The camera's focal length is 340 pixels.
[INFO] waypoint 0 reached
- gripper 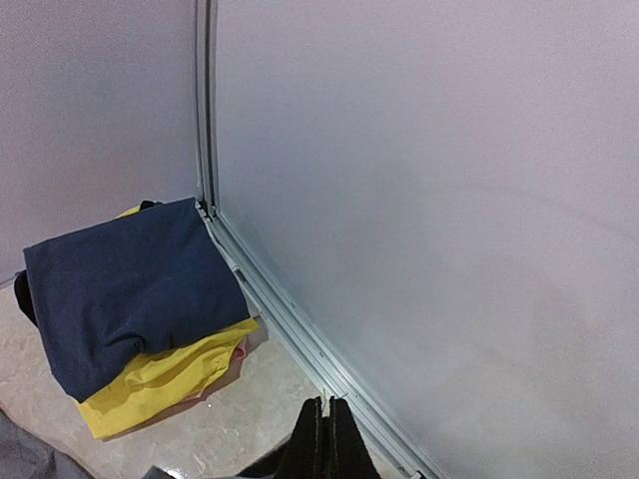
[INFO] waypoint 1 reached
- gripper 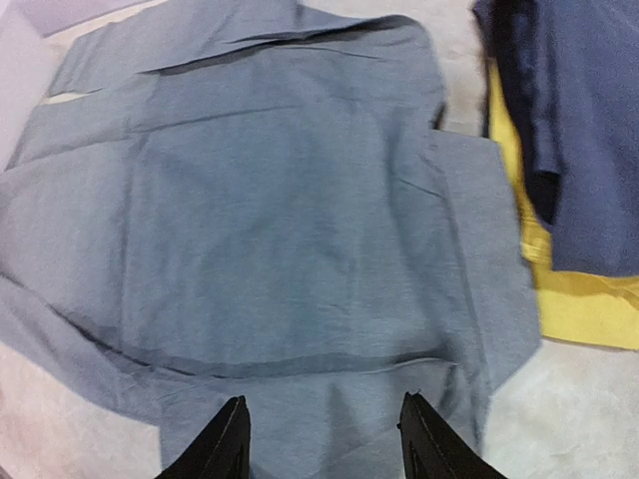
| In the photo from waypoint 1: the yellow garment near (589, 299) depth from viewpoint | 6.6 in |
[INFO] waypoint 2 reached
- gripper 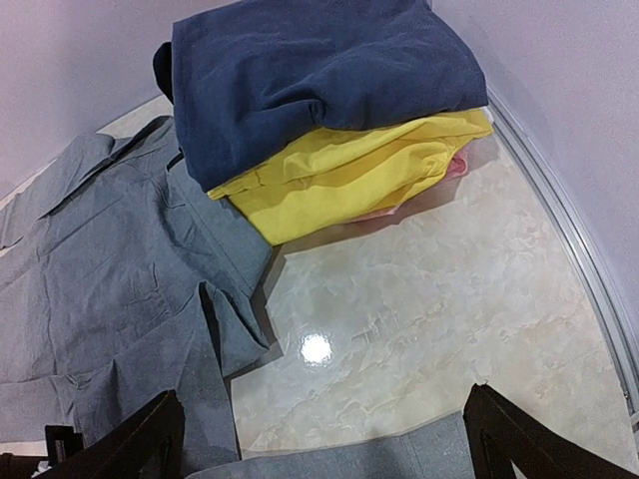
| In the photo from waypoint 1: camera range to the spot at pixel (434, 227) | 9.2 in |
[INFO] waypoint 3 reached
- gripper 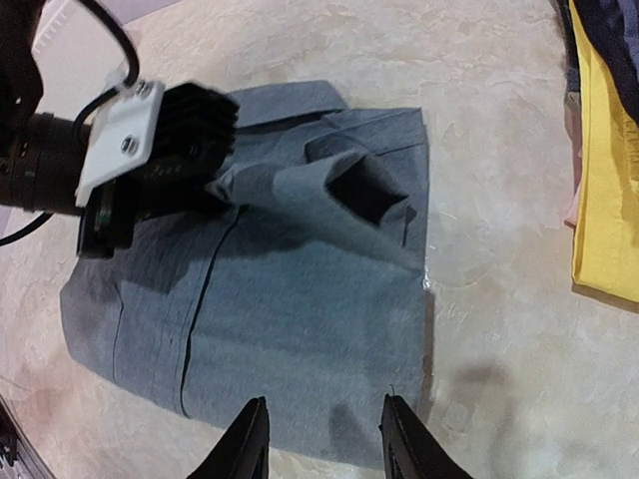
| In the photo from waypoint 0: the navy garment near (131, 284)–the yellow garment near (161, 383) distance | 5.1 in |
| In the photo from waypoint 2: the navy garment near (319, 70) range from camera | 10.2 in |
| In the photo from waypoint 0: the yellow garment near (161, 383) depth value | 14.3 in |
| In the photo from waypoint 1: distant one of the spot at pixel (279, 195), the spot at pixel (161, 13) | the spot at pixel (161, 13) |
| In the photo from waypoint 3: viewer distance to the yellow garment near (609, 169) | 5.1 in |
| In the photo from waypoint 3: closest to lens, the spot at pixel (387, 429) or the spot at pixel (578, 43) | the spot at pixel (387, 429) |
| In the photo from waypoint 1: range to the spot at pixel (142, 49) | 13.1 in |
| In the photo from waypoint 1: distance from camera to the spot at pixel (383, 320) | 9.0 in |
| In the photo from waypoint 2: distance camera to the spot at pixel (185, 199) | 12.7 in |
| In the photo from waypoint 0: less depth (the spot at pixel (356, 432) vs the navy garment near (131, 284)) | the spot at pixel (356, 432) |
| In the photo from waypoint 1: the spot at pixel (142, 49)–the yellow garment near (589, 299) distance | 19.8 in |
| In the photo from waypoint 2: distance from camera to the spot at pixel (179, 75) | 10.8 in |
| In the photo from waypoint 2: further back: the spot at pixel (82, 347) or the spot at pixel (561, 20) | the spot at pixel (82, 347) |
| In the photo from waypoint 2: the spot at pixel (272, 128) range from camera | 9.6 in |
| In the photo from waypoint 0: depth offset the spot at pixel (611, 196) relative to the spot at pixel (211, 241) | -12.2 in |
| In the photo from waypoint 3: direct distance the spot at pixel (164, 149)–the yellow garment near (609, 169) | 8.3 in |
